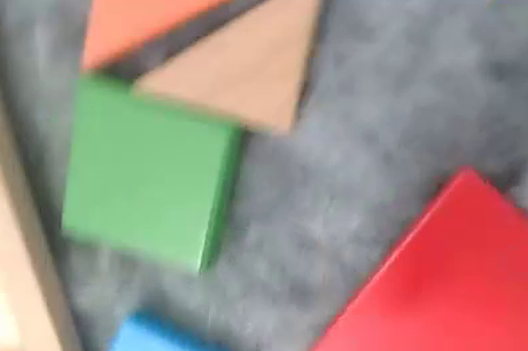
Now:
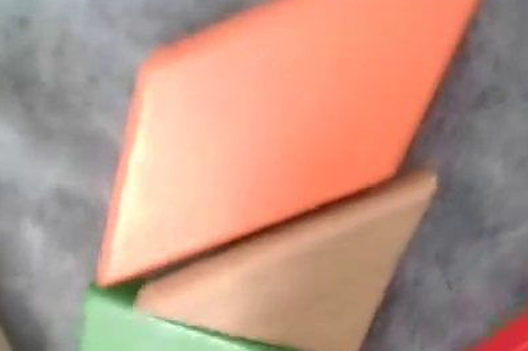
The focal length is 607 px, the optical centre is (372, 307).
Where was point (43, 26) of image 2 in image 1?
out of view
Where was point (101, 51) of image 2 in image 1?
out of view
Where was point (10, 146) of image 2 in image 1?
out of view
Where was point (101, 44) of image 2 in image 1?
out of view
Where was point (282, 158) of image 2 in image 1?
out of view
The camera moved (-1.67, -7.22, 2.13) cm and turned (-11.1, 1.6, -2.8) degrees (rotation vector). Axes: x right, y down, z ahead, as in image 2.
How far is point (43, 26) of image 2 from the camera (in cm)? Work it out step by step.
Match in image 1: out of view, so can't triangulate
Depth by eye: about 8.2 cm
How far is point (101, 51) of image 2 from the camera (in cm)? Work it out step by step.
Match in image 1: out of view, so can't triangulate
Depth by eye: about 8.3 cm
